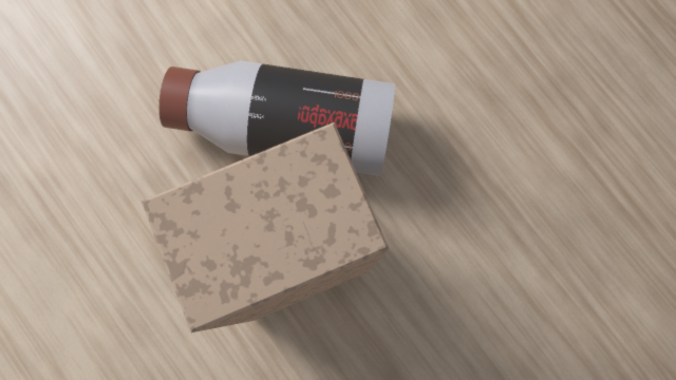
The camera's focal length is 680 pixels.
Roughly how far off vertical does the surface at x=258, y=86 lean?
~75 degrees
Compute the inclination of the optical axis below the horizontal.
~80 degrees
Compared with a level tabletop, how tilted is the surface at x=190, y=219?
~0 degrees
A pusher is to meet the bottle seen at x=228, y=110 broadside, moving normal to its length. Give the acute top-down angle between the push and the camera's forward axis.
~9 degrees
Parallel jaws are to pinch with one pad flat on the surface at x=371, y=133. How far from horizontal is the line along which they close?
~68 degrees
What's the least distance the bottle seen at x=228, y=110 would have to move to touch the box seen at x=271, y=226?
~1 centimeter
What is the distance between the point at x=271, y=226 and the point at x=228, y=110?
~13 centimeters
